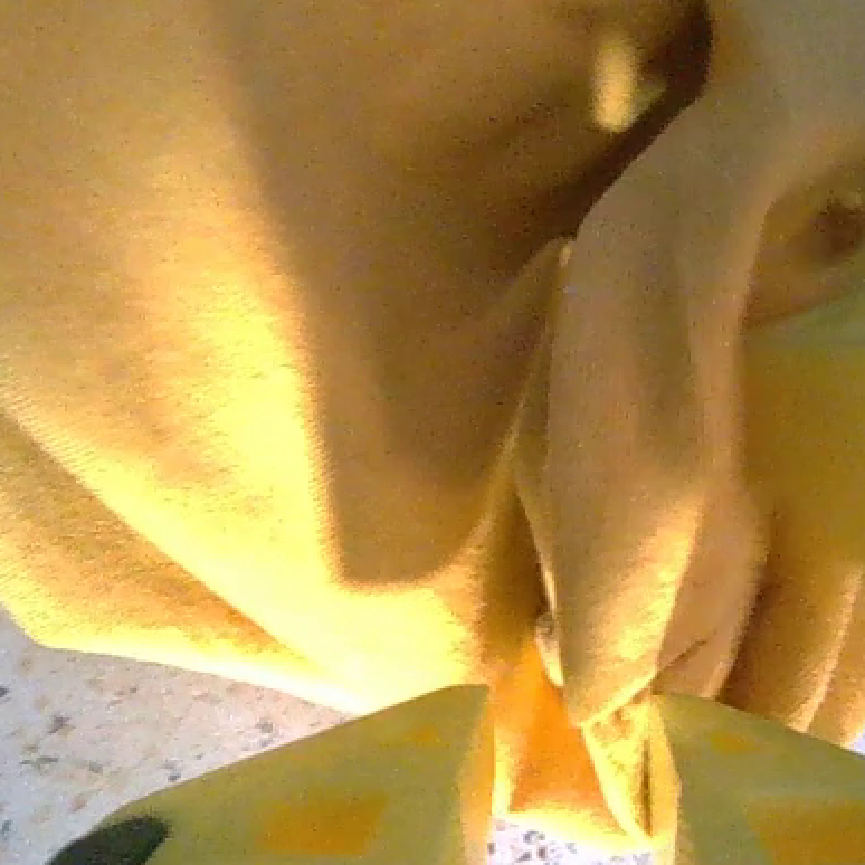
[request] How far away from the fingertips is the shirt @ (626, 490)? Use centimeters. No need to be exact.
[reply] 3
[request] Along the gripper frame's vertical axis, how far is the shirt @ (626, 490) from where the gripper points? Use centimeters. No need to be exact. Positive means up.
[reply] 2
